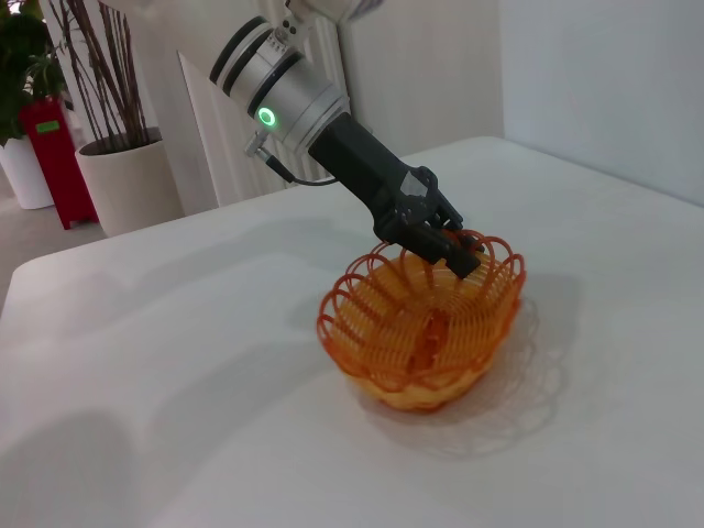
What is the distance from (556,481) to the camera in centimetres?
31.6

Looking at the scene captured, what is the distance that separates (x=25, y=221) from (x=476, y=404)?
2702 millimetres

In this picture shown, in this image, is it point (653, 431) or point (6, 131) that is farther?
point (6, 131)

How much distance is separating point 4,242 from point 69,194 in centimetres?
28.6

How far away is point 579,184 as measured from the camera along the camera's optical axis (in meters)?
0.643

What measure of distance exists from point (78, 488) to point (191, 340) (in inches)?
5.82

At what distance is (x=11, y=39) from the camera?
2.257 meters

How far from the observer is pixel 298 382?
425 mm

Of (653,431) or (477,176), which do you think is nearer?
(653,431)

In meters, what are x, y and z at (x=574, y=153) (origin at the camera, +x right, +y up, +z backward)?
(0.224, 0.117, -0.697)

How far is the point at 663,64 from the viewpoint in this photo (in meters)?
0.555

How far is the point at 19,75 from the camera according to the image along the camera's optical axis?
230.1cm

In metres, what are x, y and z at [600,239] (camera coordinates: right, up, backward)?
(0.191, 0.021, -0.531)

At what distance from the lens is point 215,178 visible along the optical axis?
6.564ft

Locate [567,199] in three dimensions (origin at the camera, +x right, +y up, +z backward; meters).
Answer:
(0.191, 0.060, -0.614)

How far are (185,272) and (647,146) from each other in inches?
17.06

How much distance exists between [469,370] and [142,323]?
294mm

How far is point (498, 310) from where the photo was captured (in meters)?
0.420

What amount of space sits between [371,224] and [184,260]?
185 millimetres

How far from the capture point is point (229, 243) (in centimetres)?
66.8

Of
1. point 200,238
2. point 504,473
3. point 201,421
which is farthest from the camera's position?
point 200,238

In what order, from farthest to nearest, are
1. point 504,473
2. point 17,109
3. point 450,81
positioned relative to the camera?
1. point 17,109
2. point 450,81
3. point 504,473
